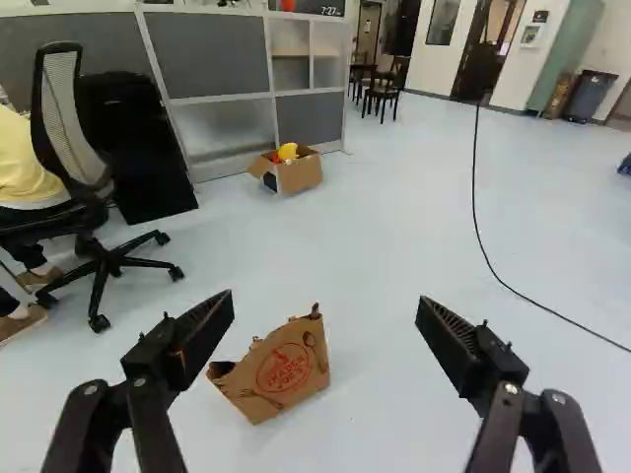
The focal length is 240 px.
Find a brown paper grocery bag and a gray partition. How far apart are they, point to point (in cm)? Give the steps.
Brown paper grocery bag: pixel (281, 373), depth ≈ 77.2 cm
Gray partition: pixel (207, 54), depth ≈ 160.5 cm
Difference in the image plane ≈ 186.3 cm
Depth difference = 160.5 − 77.2 = 83.3 cm
Distance = √(difference in the image plane² + depth difference²) = √(186.3² + 83.3²) = 204.1 cm
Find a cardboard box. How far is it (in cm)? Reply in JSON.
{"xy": [301, 174], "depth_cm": 196.8}
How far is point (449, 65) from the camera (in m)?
5.295
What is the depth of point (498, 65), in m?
4.668
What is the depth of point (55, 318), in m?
1.096
